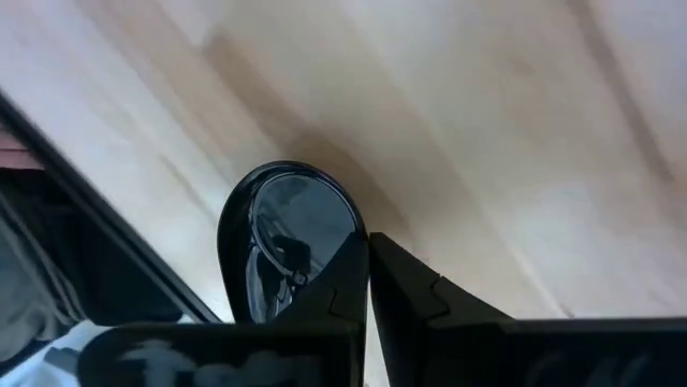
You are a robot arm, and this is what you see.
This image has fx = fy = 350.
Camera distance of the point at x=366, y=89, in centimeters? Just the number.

9.6

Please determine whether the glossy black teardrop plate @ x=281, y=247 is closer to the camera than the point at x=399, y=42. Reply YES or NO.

NO

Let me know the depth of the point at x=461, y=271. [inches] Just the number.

4.7

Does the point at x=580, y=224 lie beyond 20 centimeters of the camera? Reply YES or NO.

NO

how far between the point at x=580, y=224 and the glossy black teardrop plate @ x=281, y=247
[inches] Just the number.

3.7

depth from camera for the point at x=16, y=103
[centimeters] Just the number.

15.7

